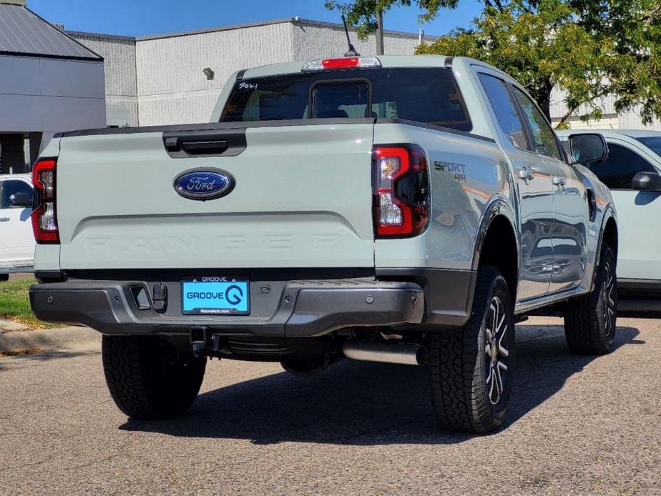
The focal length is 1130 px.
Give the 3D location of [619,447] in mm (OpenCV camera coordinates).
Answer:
(1328, 917, 5199)

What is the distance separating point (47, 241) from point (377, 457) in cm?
183

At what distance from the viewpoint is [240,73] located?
287 inches

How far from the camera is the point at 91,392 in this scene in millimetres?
7180

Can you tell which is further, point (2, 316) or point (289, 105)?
point (2, 316)

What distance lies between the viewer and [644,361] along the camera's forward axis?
791 cm

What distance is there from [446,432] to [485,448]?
385mm

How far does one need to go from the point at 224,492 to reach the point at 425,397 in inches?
94.3

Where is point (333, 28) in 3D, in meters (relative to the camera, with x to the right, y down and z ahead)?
(0.10, -9.15, 47.16)

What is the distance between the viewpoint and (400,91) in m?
6.58

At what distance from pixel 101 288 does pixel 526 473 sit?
204 centimetres

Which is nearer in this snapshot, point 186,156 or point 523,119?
point 186,156

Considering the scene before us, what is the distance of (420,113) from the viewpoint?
649cm

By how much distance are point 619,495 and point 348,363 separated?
4.05 metres

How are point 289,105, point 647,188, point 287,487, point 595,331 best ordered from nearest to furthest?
point 287,487
point 289,105
point 595,331
point 647,188

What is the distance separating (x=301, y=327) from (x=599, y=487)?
1.38 metres

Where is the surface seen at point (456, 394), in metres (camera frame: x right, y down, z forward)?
(0.59, 0.69, 5.32)

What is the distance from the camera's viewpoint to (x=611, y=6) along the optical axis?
21.0m

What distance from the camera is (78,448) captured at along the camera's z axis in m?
5.47

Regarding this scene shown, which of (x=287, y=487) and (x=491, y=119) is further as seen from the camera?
(x=491, y=119)

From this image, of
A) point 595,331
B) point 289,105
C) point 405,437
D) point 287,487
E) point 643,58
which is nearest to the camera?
point 287,487

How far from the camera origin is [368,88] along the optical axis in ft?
21.9

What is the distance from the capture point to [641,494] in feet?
14.4
